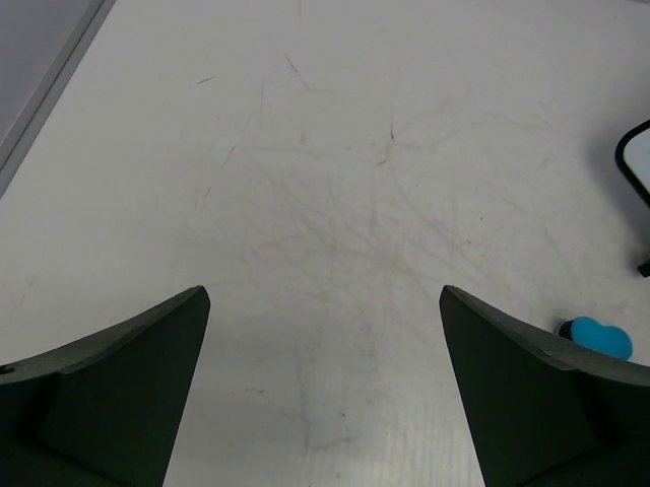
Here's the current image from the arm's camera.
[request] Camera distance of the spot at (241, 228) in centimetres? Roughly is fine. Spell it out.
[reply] twenty-eight centimetres
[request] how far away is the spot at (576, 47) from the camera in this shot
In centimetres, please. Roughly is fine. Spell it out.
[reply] thirty-seven centimetres
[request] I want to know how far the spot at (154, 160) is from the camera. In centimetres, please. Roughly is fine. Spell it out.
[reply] twenty-nine centimetres
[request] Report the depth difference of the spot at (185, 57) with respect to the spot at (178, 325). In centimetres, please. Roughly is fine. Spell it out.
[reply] twenty-one centimetres
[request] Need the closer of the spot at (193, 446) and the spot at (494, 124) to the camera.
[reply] the spot at (193, 446)
